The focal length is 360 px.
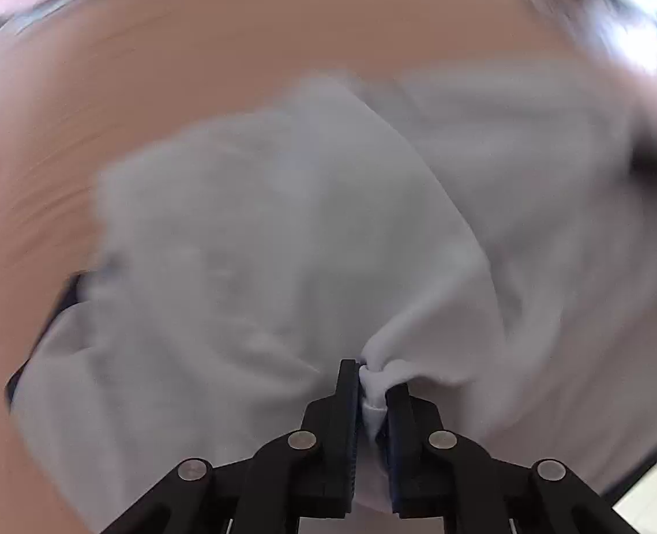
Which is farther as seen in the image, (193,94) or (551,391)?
(193,94)

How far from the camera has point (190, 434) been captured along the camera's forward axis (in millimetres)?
137

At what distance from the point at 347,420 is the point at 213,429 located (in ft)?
0.27

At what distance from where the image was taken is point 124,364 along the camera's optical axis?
0.15 meters

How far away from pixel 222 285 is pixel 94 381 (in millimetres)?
87

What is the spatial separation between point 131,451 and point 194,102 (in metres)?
0.20

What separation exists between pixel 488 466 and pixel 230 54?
0.28 metres

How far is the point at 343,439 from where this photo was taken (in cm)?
7.7

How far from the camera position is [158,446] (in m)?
0.14

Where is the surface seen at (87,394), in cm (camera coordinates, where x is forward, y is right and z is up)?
(14.2, -12.5, -6.2)

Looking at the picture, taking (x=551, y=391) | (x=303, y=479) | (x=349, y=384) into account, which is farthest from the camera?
(x=551, y=391)

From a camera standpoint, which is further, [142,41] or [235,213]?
[142,41]

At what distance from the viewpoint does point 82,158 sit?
0.614ft

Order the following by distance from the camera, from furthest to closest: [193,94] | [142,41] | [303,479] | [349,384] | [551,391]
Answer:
1. [142,41]
2. [193,94]
3. [551,391]
4. [349,384]
5. [303,479]

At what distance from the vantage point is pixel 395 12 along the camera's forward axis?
0.25m

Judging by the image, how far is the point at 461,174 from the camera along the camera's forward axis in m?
0.17

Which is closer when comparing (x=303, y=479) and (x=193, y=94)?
(x=303, y=479)

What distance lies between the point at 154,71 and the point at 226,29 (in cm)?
7.0

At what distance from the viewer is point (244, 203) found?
0.555ft

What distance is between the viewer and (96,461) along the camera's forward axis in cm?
13.0

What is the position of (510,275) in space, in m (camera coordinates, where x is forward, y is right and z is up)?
(0.163, 0.091, -0.004)

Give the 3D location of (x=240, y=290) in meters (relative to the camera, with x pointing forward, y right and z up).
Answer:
(0.152, -0.039, -0.010)

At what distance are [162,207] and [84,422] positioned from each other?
119mm
